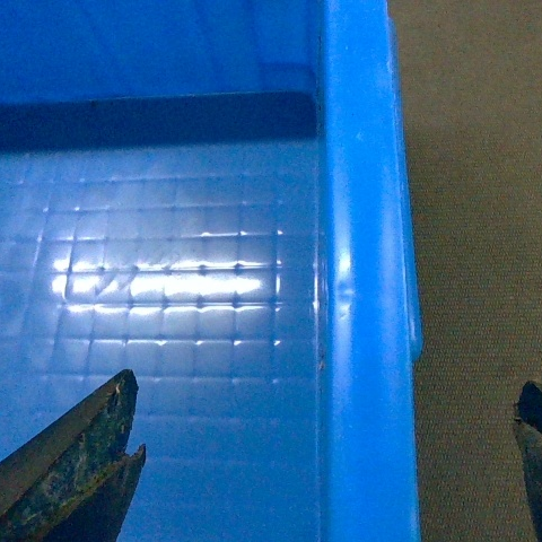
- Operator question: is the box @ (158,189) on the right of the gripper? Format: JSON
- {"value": false}
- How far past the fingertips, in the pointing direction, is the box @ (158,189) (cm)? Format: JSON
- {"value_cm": 19.9}
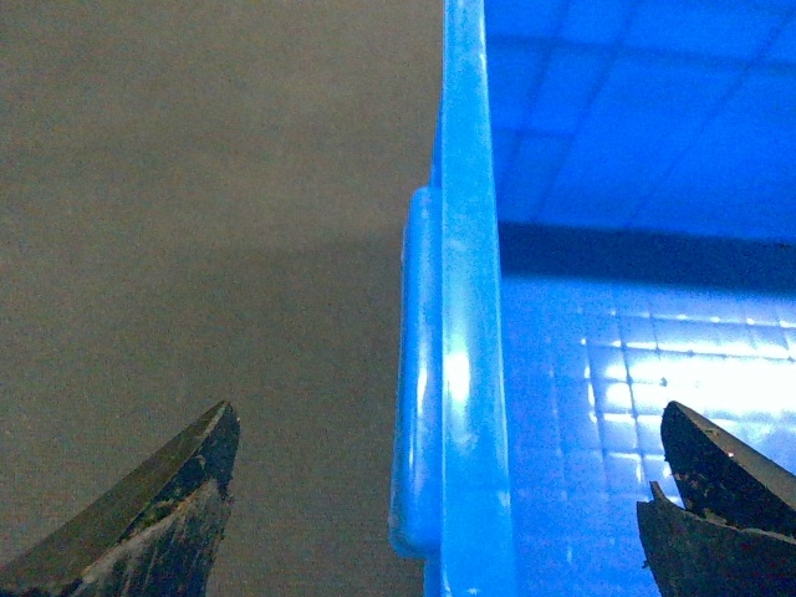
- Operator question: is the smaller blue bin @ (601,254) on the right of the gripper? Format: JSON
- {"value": true}
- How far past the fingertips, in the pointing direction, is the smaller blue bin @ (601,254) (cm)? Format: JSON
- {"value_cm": 22.5}
